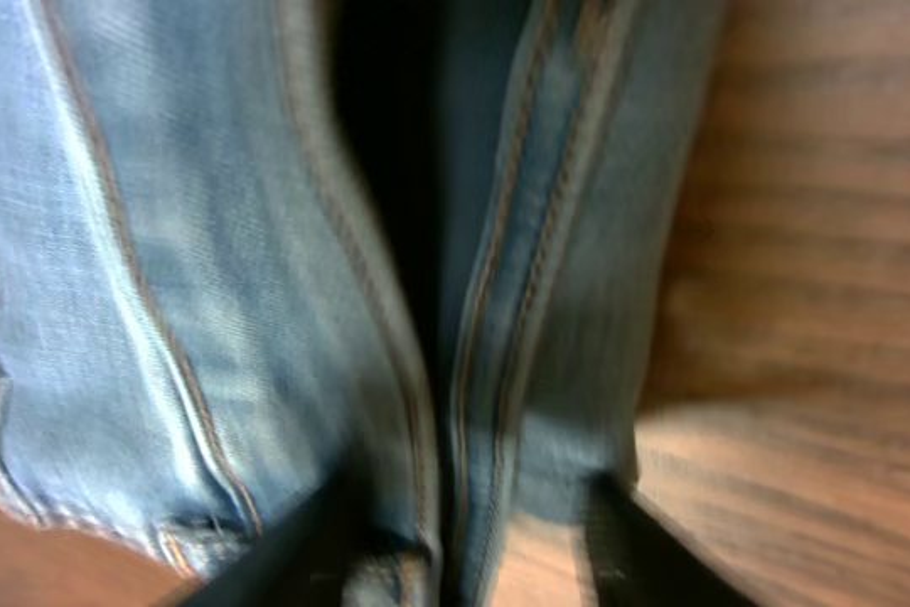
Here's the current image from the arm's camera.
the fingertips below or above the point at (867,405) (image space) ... Below.
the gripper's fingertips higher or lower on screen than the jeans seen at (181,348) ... Lower.
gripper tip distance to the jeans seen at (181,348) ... 3.0 inches.
